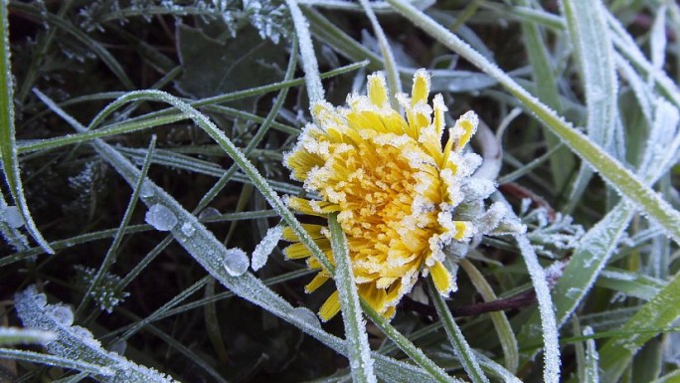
What's the distance to the frosted grass blade at (609,227) from the camera position in centimeters? No need to be exact.
Approximately 14 cm.

Find the distance between the green leaf at (226,62) and the camera. [centimeters] No need to be exact.
Somewhere near 15 cm.

How far from the camera would you say the narrow green leaf at (495,316) is in centimeters? No need to be exact.
It's 14 cm away.

Give an estimate of the distance between the spot at pixel (196,72) and the frosted grass blade at (609,227). [centimeters] No need to be exact.
~7 cm

Please tell me the depth of the spot at pixel (196,72) as seen from the camera. [centimeters] No need to be exact.
Maybe 15 cm.

Camera distance of the spot at pixel (56,53) in centimeters? No need to be exact.
15 cm or so.

Tell me the distance between the narrow green leaf at (495,316) and the green leaf at (226,62). [centimeters] No need to be exact.
Somewhere around 6 cm.

